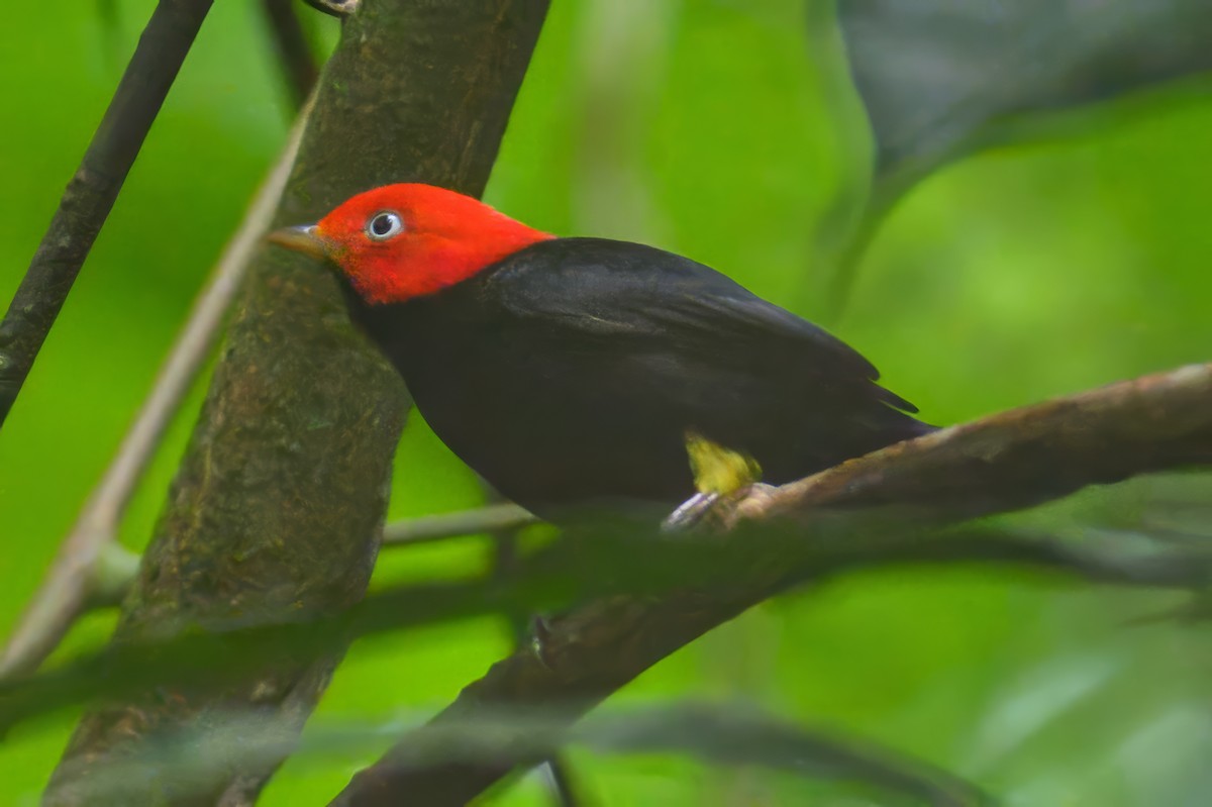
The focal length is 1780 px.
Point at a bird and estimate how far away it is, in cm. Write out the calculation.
Position in the image: (589, 352)
Edge pixels: (269, 236), (928, 430)
Apparent size = sqrt((928 - 269)**2 + (430 - 236)**2) = 687 px
True size ~ 9.8 cm
Distance from the camera = focal length * true size / apparent size = 1780 * 9.8 / 687 = 25.4 cm
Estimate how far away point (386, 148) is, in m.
0.273
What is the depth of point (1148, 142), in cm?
24.0
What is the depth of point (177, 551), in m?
0.268
